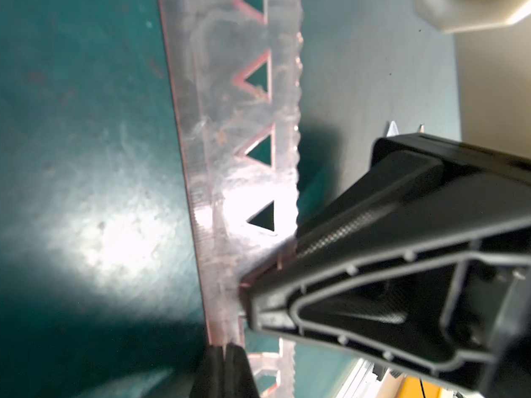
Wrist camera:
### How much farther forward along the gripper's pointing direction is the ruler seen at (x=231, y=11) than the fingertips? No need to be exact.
approx. 0.01 m

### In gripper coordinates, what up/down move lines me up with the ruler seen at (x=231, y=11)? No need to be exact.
up by 0.10 m

